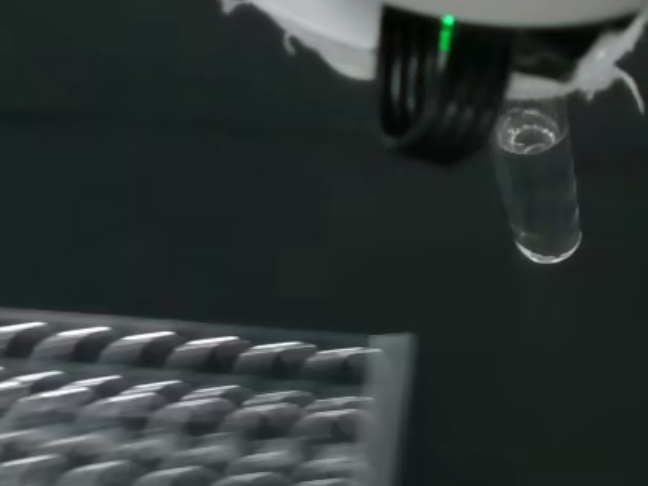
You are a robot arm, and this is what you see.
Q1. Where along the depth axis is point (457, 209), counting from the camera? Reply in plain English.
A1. About 47.4 cm from the camera.

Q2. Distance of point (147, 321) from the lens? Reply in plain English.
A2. Approximately 42.3 cm.

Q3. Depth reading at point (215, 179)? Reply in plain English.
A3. It's roughly 48.5 cm from the lens.

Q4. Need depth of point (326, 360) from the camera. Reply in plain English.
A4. Close to 41.2 cm.

